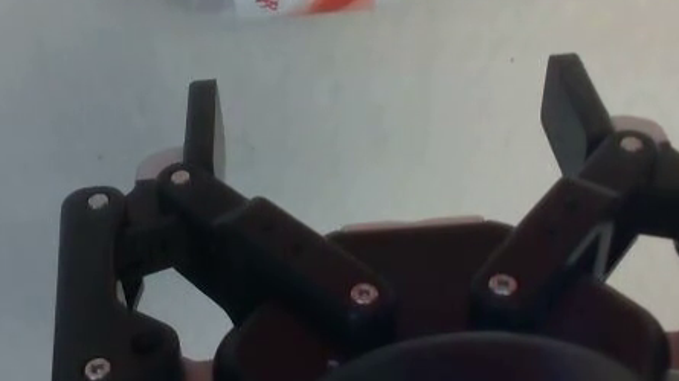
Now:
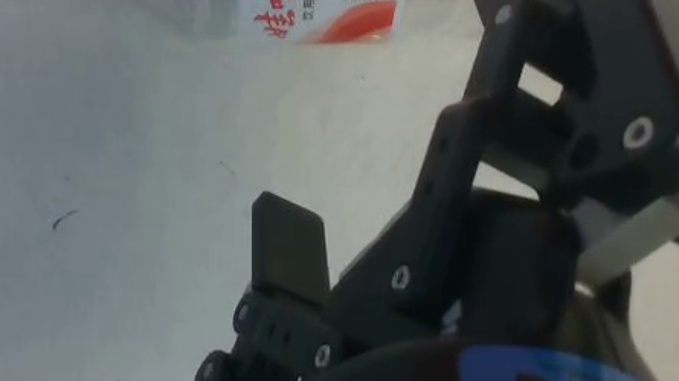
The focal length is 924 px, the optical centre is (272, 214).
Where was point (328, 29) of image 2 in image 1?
out of view
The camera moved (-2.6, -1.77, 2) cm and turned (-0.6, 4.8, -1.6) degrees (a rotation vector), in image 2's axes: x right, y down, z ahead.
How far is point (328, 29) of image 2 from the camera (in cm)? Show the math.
In image 1: out of view, so can't triangulate
Estimated depth ≈ 28.0 cm
